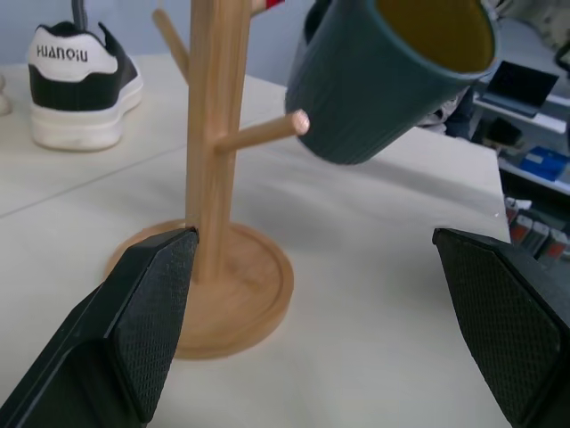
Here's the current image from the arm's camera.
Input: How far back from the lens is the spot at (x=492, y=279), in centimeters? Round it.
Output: 7 cm
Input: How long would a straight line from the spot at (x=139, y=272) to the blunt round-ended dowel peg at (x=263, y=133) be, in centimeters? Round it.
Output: 10 cm
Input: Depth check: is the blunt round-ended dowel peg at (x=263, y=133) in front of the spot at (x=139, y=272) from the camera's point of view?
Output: no
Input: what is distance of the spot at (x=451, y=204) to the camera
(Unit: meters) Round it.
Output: 0.43 m
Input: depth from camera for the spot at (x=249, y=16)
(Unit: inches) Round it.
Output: 6 in
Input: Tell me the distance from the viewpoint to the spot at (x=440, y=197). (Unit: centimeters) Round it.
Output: 44 cm
